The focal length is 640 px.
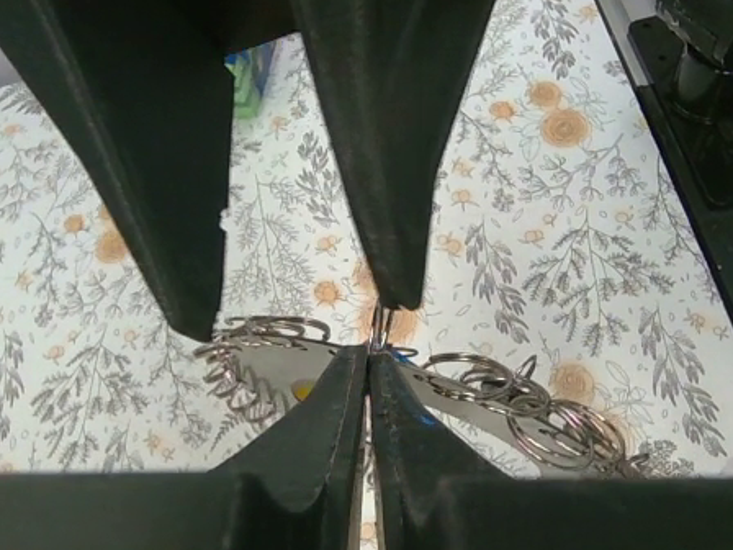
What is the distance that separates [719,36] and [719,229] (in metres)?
0.14

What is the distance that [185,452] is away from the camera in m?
0.47

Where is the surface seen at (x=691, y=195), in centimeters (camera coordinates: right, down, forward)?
(24.7, -6.0, 48.3)

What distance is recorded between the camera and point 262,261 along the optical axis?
0.54 metres

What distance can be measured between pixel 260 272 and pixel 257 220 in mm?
53

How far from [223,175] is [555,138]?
1.437ft

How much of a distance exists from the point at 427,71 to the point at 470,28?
0.02m

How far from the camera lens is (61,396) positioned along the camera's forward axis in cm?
51.8

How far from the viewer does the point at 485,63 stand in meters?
0.59

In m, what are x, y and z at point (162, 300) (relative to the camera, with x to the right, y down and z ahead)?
(-0.040, 0.005, 0.127)

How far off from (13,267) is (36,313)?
0.06m

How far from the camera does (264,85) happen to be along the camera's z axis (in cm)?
62.4

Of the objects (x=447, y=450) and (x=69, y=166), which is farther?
(x=69, y=166)

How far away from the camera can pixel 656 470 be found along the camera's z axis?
402 mm

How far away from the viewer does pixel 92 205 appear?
0.61 m

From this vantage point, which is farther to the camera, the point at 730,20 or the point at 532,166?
the point at 532,166

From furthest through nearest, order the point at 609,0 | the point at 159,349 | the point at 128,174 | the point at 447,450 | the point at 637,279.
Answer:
1. the point at 609,0
2. the point at 159,349
3. the point at 637,279
4. the point at 128,174
5. the point at 447,450

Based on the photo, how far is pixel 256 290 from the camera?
52.6 cm

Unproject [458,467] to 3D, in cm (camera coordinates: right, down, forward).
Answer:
(1.2, 2.4, 8.1)

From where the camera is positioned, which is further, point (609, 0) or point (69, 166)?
point (69, 166)

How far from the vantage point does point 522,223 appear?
19.82 inches

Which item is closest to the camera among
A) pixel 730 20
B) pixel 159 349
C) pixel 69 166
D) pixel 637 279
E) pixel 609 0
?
pixel 730 20
